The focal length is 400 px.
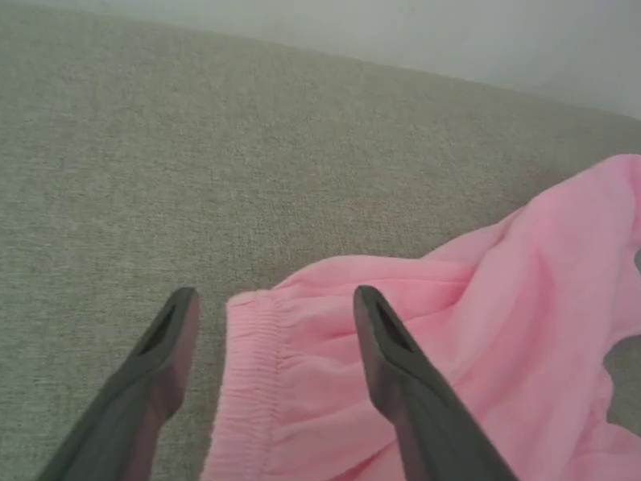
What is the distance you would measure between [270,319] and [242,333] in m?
0.012

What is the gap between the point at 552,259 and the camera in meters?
0.213

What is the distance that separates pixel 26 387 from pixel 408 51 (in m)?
0.485

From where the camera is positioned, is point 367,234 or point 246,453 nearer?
point 246,453

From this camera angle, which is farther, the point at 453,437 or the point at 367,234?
the point at 367,234

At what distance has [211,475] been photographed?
0.415 ft

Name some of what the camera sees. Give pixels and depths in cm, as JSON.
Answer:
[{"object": "gathered waistband", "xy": [246, 364], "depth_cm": 14.2}]

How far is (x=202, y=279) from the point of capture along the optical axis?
0.178 meters

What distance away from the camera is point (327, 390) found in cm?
14.4

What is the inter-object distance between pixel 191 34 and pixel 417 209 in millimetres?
210

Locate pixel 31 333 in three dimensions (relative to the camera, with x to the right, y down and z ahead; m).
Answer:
(-0.111, 0.036, 0.144)

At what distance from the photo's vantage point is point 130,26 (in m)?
0.276

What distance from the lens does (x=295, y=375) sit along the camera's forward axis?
5.65 inches

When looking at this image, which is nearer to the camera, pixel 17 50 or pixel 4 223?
pixel 4 223

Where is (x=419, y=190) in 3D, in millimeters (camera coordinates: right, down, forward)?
(64, -33, 266)

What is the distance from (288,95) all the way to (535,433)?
0.242 m

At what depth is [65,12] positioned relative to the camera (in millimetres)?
264

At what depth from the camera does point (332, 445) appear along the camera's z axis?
13.7 centimetres
